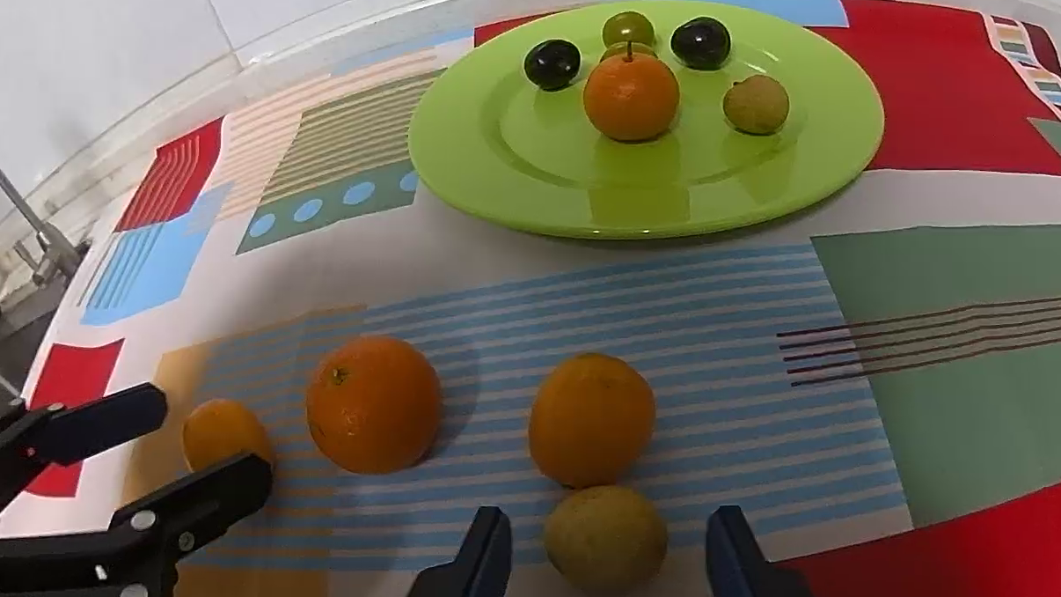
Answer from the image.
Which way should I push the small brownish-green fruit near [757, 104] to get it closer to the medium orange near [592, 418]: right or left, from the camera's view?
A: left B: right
A
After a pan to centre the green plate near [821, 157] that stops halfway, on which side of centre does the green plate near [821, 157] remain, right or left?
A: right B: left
A
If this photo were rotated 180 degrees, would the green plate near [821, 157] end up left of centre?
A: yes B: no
A
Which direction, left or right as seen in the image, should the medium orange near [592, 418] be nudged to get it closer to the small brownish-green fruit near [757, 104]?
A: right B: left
A
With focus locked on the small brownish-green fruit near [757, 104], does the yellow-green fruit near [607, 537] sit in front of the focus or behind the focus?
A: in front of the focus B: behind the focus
A
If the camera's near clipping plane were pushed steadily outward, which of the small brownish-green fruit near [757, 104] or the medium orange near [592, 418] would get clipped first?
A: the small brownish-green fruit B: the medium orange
B
